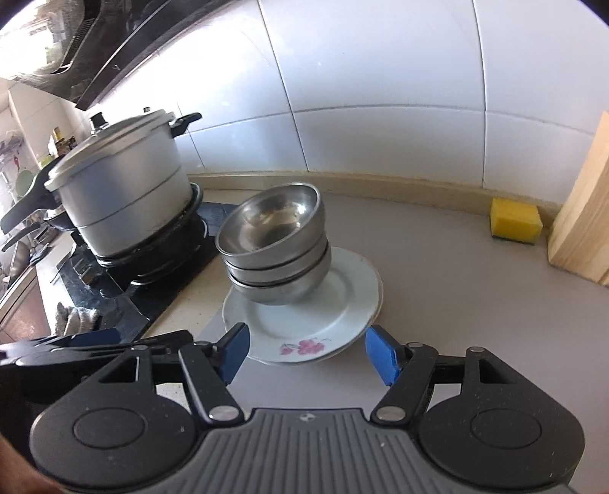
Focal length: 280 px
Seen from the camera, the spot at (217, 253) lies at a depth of 0.456 metres.
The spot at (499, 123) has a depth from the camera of 0.300 metres.
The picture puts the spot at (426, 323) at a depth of 0.281 metres.
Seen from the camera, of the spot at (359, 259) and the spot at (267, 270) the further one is the spot at (359, 259).
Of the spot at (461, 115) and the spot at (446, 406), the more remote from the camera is the spot at (461, 115).
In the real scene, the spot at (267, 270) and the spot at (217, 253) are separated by 0.232 metres, point to point.
